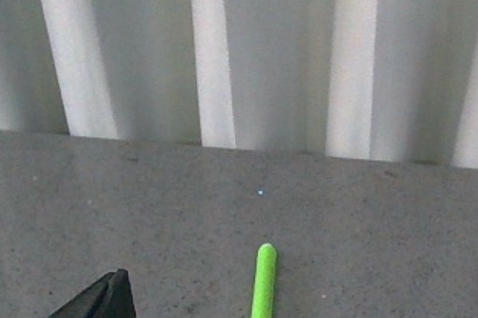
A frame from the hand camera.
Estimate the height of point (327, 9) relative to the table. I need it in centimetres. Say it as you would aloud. seventeen centimetres
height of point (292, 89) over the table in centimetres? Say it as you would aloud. seven centimetres
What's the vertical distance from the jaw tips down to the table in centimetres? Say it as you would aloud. twenty-seven centimetres
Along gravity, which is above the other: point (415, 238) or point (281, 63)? point (281, 63)
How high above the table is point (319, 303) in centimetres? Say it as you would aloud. zero centimetres
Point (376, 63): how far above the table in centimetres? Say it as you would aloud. twelve centimetres
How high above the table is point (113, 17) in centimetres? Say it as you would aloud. fifteen centimetres
